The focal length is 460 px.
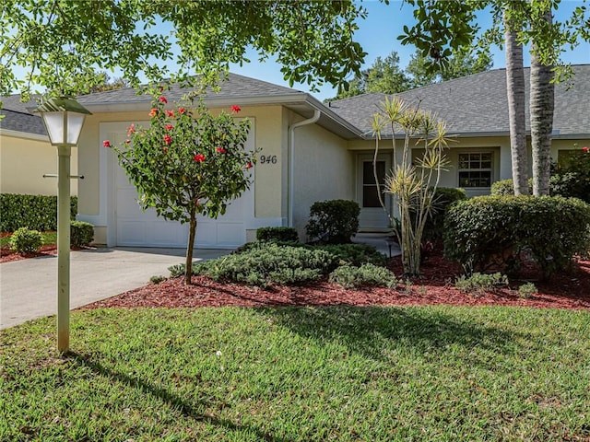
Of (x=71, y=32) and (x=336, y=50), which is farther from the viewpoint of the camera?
(x=71, y=32)

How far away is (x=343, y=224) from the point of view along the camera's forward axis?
10523 mm

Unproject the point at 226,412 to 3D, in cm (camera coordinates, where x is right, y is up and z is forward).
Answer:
(-43, -120, 289)

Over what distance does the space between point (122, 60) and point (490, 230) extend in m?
5.32

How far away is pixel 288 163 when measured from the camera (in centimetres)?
1010

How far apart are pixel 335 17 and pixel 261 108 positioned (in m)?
5.13

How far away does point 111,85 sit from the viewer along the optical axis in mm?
34156

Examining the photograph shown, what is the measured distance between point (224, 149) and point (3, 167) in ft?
37.9

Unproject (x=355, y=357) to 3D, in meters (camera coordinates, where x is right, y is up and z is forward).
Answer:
(0.49, -1.11, 3.71)

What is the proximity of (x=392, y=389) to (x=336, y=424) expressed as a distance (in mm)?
616

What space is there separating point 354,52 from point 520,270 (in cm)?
432

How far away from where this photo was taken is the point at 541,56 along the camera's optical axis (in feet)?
17.7

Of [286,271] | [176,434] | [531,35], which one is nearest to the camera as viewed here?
[176,434]

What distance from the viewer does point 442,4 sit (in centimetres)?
346

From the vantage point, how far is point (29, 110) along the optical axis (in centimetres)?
894

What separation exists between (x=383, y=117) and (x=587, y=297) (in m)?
3.81

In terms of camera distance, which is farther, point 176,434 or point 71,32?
point 71,32

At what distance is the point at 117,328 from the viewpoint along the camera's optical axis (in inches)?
173

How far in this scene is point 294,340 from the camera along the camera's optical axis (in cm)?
411

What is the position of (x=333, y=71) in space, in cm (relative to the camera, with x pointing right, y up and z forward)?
(33, 127, 391)

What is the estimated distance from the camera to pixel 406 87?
34844mm

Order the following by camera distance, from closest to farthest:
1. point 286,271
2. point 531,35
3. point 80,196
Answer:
point 531,35
point 286,271
point 80,196

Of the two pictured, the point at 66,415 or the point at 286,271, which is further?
the point at 286,271
